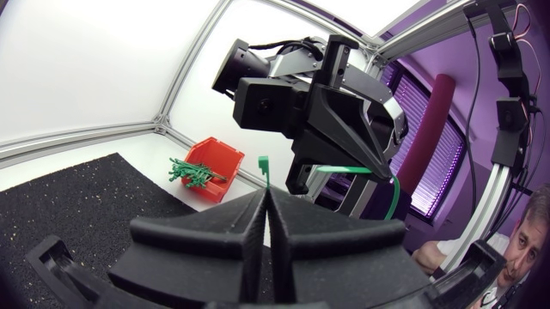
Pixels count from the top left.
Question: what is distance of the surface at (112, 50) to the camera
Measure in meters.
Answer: 0.365

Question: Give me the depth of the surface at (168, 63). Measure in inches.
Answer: 26.2

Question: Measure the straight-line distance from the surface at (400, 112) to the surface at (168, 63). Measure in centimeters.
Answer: 78.7

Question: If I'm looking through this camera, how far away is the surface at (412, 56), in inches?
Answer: 75.5

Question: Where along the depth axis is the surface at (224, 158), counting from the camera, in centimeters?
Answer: 68.6

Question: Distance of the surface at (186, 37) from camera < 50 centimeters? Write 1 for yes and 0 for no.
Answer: 0

